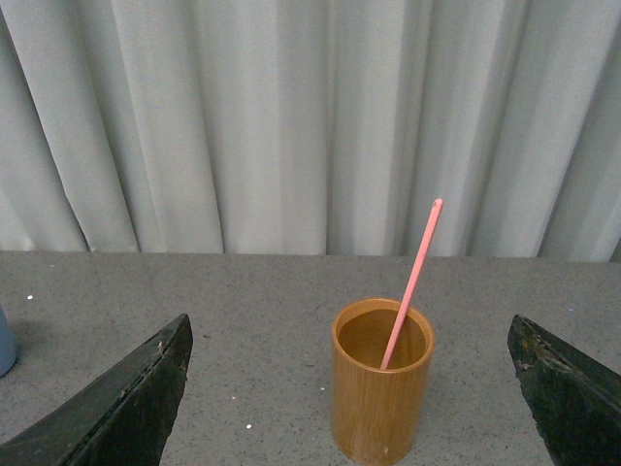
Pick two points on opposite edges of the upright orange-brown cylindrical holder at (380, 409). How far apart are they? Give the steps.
Physical span ≈ 7.2 cm
Edges: (333, 382), (425, 382)
Span in the image = 425 − 333 = 92 px
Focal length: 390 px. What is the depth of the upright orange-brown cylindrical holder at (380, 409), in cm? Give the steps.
Distance = focal length × physical span / span in the image = 390 × 7.2 / 92 = 30.5 cm
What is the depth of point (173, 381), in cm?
8.8
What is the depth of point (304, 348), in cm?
46.2
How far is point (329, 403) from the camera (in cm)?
39.7
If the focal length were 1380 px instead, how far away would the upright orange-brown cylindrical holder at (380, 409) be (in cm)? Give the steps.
Distance = focal length × physical span / span in the image = 1380 × 7.2 / 92 = 108.0 cm
